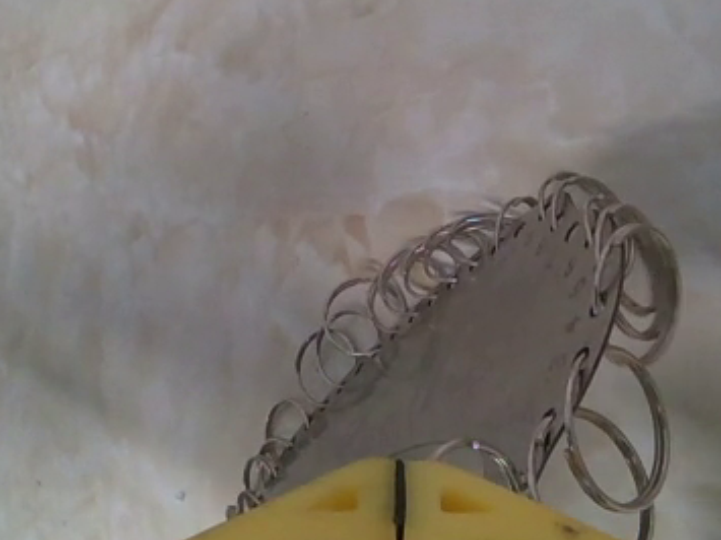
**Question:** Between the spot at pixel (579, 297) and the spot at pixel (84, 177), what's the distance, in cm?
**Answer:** 28.5 centimeters

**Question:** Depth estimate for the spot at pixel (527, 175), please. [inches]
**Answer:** 7.8 inches

